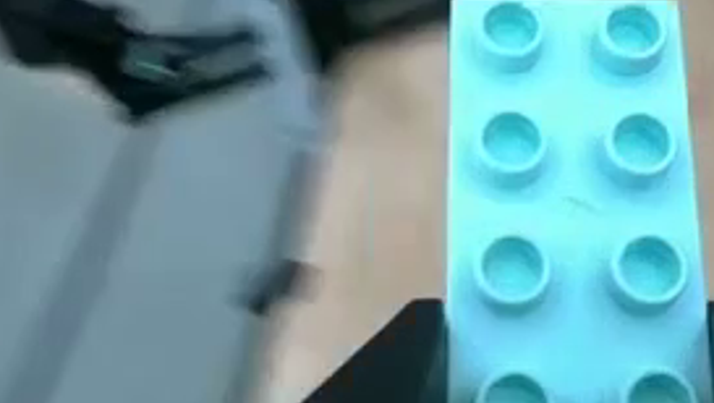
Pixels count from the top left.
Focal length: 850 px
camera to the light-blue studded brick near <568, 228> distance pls 10.3 cm, roughly.
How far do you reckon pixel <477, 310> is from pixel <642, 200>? Somewhere around 2.5 cm.
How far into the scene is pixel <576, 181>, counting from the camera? It's roughly 10.6 cm from the lens.
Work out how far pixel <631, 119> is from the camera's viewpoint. Close to 10.5 cm.
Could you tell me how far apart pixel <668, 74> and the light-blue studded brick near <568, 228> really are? Roughly 2.7 cm.
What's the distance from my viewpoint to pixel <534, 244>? Depth: 10.0 cm.
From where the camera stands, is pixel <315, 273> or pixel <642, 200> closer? Looks like pixel <642, 200>.
